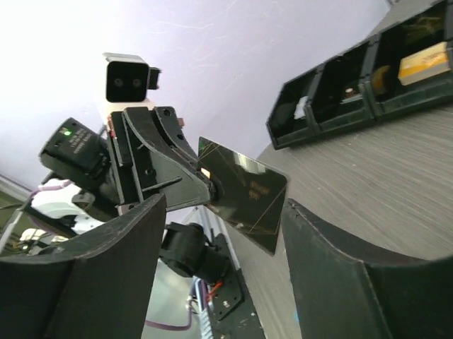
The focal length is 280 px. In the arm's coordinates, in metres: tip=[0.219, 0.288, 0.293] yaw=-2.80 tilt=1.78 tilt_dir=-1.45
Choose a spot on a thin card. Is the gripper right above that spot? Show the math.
Thin card: at (249, 200)
Spot straight below the gripper: (270, 238)
Offset right in the image: about 0.000 m
Offset up in the image: about 0.021 m
Image right, in the arm's axes = (cos(yaw), sin(yaw)) = (cos(-2.80), sin(-2.80)) = (-0.942, -0.335)
Image up, in the arm's axes = (-sin(yaw), cos(yaw)) = (0.335, -0.942)
Move = offset right * image right + offset up * image up = 0.000 * (-0.942, -0.335) + 0.021 * (0.335, -0.942) = (0.007, -0.020) m
New position = tip + move = (0.219, 0.288) + (0.007, -0.020) = (0.226, 0.268) m
Length of the move = sqrt(0.007^2 + (-0.020)^2) = 0.021 m
Lined up (within 0.02 m)? 0.021 >= 0.02, so no
